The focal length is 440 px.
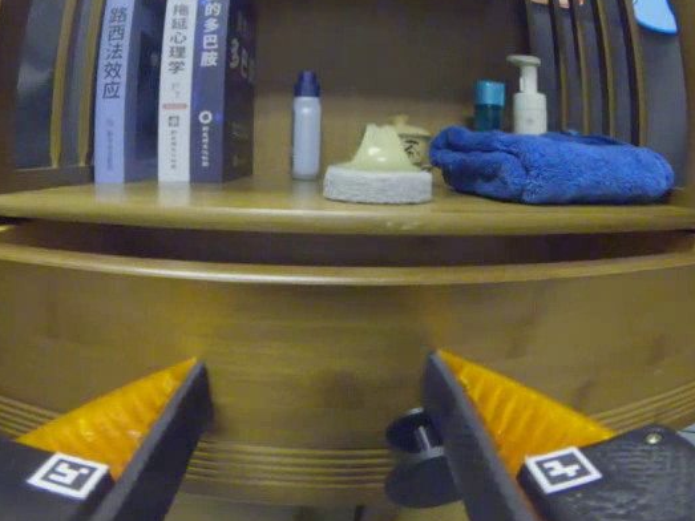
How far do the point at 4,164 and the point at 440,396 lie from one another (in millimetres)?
307

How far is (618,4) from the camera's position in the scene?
30.0cm

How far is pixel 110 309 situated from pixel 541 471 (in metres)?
0.15

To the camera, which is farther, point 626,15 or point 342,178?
point 626,15

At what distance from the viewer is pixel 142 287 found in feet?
0.46

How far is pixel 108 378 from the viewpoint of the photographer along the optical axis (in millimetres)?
151

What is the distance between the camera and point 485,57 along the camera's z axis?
21.15 inches

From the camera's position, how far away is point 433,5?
0.51 meters

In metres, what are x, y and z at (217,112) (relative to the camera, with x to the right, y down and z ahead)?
(-0.125, -0.161, 0.381)

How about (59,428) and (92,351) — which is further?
(92,351)

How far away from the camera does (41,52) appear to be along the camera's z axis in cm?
45.5

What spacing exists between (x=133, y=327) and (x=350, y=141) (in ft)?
1.56

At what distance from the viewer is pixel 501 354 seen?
0.524 feet

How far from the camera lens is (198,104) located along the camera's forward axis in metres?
0.38

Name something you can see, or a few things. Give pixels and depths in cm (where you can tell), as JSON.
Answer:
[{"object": "pump dispenser", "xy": [528, 95], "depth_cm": 47.3}, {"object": "small bottle", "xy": [307, 125], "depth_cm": 45.1}, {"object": "dark round knob", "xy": [413, 460]}, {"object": "folded blue towel", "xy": [554, 165], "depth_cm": 26.8}]

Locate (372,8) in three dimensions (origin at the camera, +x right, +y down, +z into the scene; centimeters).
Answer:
(4.1, -39.6, 50.7)

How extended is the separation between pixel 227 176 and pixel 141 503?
0.39m

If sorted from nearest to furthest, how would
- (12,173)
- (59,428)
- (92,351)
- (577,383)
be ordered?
(59,428) < (92,351) < (577,383) < (12,173)
